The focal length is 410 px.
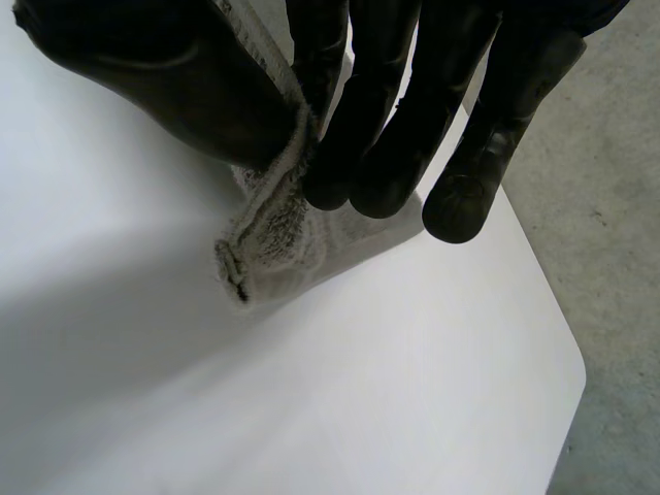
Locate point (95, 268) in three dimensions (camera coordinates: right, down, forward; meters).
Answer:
(-0.123, 0.013, 0.215)

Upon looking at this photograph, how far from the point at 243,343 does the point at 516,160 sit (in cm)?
58.4

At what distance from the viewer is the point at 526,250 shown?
664 mm

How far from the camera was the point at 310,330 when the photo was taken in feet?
0.99

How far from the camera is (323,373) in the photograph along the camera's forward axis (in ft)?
0.96

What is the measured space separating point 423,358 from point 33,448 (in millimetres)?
299

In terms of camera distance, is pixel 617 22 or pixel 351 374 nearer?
pixel 351 374

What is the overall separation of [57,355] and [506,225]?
0.62 meters

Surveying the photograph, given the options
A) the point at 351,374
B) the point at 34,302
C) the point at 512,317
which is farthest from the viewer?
the point at 512,317

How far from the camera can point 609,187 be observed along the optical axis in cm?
59.4

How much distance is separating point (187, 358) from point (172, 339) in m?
0.01

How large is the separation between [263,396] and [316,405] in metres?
0.04

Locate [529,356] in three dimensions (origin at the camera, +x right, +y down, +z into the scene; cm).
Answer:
(27.1, 15.0, 53.8)

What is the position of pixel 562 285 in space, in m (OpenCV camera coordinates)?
(0.391, 0.068, 0.668)

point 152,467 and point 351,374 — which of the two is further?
point 351,374

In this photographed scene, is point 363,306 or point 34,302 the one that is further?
point 363,306

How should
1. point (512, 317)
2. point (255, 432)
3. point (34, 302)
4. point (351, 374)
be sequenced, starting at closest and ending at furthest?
point (34, 302)
point (255, 432)
point (351, 374)
point (512, 317)

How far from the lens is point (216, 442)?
0.23m

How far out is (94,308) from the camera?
208mm

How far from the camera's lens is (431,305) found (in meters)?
0.42

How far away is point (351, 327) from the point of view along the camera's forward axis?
32.9 cm

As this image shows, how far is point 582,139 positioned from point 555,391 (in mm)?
369

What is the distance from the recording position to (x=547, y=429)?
50.7cm
